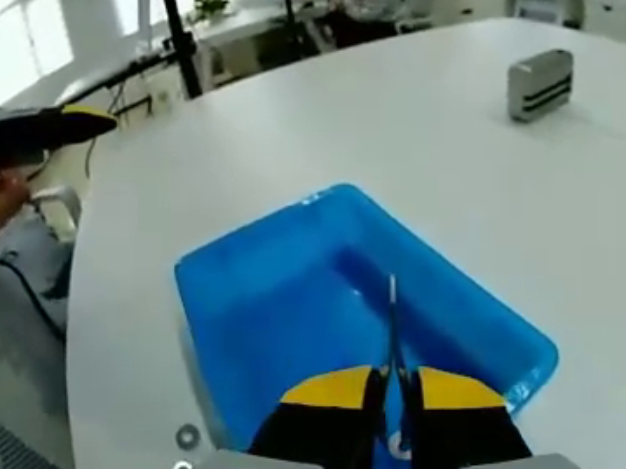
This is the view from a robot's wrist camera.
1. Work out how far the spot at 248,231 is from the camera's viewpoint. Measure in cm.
21.9 cm.
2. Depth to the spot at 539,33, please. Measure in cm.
67.0 cm.
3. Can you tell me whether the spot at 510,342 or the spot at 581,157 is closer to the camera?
The spot at 510,342.
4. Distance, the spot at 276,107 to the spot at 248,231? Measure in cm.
36.3 cm.
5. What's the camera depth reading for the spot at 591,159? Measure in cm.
27.1 cm.
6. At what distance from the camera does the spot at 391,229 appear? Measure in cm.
19.3 cm.
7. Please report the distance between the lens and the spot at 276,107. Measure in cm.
53.0 cm.
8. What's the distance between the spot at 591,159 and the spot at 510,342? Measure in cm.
25.8 cm.
